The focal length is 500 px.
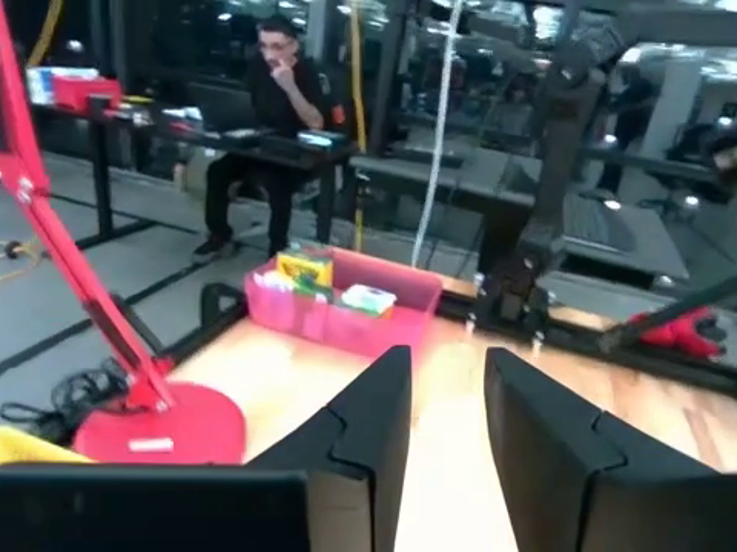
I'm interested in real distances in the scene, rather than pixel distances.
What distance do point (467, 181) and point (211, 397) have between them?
783 mm

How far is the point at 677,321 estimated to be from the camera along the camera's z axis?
77.6 centimetres

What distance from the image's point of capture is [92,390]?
1.670ft

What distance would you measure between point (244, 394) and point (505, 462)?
0.53 m

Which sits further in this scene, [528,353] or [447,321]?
[447,321]

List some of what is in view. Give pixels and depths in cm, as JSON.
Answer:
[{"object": "person", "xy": [280, 85], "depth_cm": 236.2}]

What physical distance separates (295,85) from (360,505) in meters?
2.54

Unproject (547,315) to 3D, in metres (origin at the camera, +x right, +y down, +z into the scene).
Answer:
(0.295, 0.064, 0.799)

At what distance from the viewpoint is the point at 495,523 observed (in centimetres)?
44.9

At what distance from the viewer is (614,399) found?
65.5 cm

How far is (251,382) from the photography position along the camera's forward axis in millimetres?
601

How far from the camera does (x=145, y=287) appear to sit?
8.703 feet

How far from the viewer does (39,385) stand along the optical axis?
1926 millimetres

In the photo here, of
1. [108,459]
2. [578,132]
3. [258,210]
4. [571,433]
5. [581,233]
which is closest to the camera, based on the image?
[571,433]

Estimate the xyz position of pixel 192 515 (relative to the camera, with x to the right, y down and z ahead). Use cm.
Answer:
(-1.3, 1.7, 3.6)

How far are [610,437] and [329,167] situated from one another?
225.9 centimetres

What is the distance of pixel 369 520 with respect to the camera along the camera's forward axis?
56 mm

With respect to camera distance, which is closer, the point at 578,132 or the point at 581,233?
the point at 578,132
